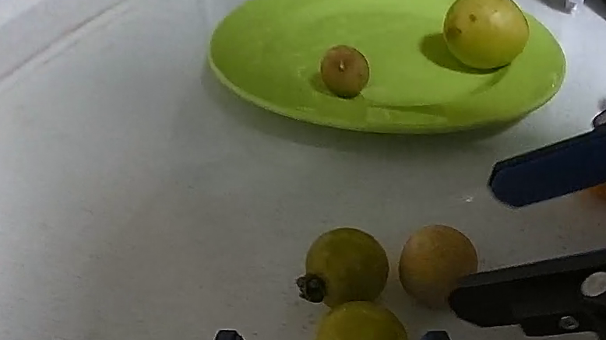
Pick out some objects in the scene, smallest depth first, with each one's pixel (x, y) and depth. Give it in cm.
1. yellow round fruit: [343, 265]; 15.6 cm
2. brown round fruit: [343, 70]; 23.7 cm

